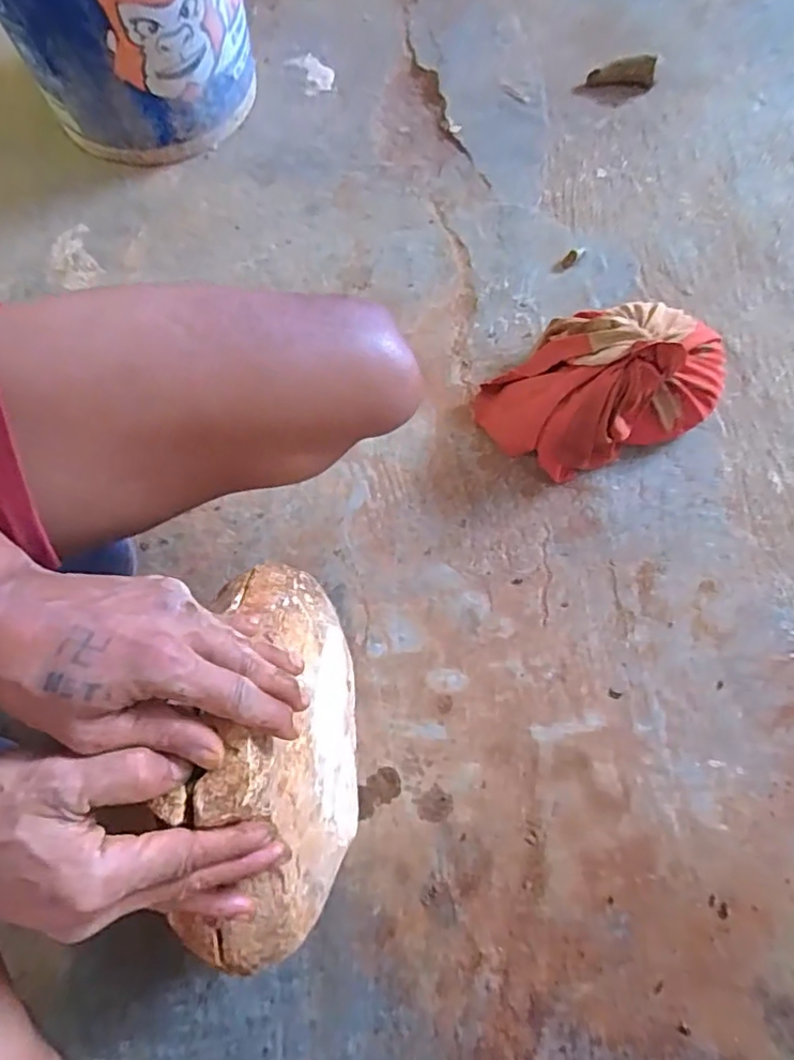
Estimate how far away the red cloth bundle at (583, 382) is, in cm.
62.4
